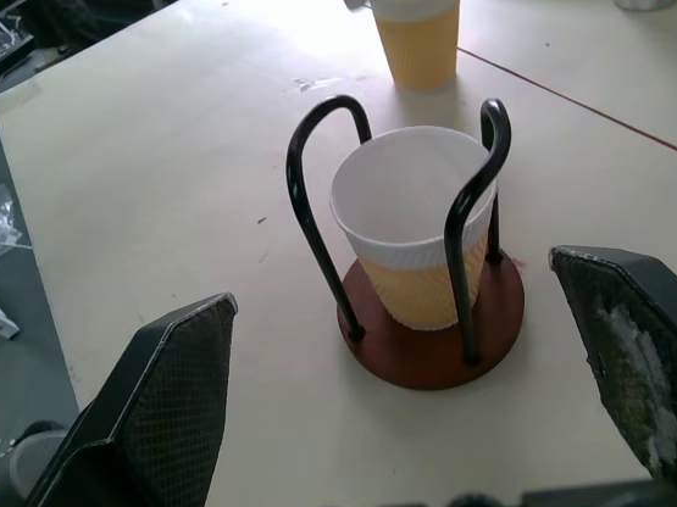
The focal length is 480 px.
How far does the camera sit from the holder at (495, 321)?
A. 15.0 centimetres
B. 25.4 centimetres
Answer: B
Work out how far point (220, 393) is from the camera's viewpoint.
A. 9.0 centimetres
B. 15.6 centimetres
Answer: A
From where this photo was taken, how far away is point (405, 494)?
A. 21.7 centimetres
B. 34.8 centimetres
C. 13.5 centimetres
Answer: A
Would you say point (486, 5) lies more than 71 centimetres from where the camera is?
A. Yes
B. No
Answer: B
